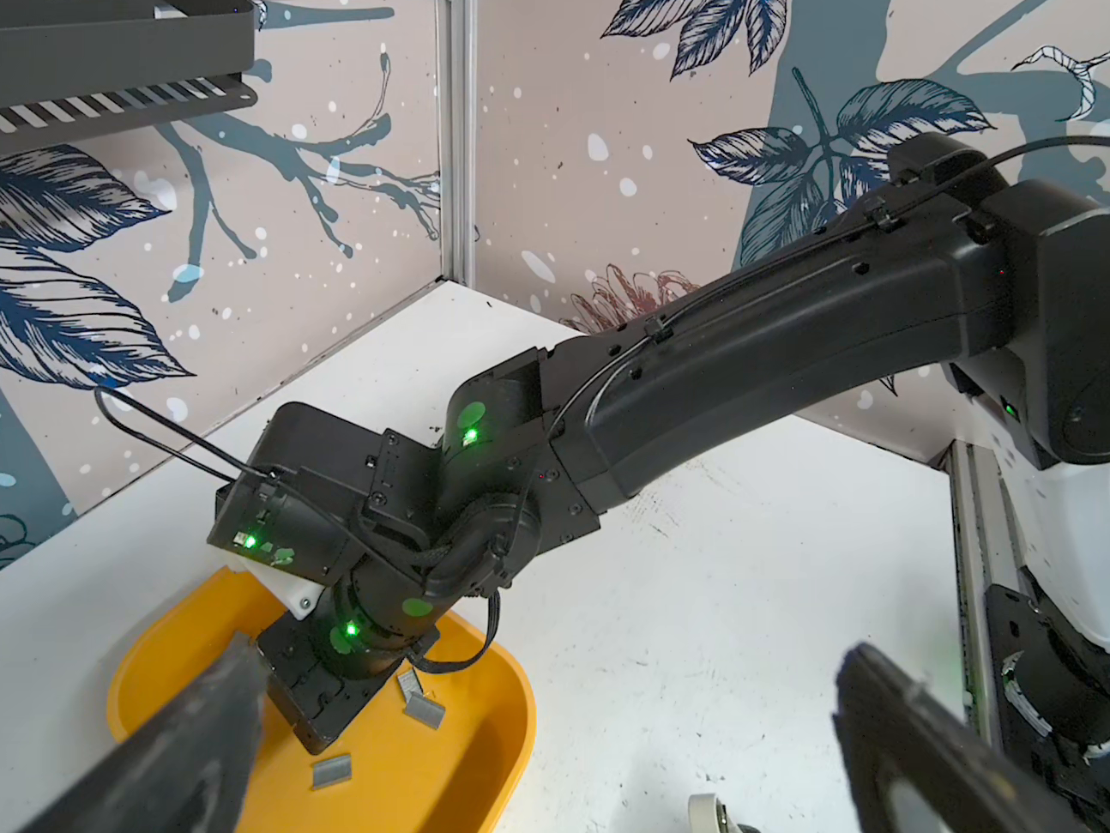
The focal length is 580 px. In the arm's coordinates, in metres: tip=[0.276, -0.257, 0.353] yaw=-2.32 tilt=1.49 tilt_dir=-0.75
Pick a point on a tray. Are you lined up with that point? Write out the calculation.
Tray: pixel (510, 728)
Where the gripper would land if lowered vertically: below the picture
Gap right in the picture ≈ -0.003 m
Gap up in the picture ≈ 0.143 m
Picture right, in the arm's axes = (cos(yaw), sin(yaw)) = (cos(-2.32), sin(-2.32)) = (-0.681, -0.732)
Picture up, in the arm's axes = (-sin(yaw), cos(yaw)) = (0.732, -0.681)
Move = gap right · picture right + gap up · picture up = -0.003 · (-0.681, -0.732) + 0.143 · (0.732, -0.681) = (0.107, -0.095) m
Target = tip + move = (0.276, -0.257) + (0.107, -0.095) = (0.383, -0.352) m
Length of the move = √(0.107² + (-0.095)²) = 0.143 m
Lined up (within 0.02 m)? 0.143 ≥ 0.02, so no
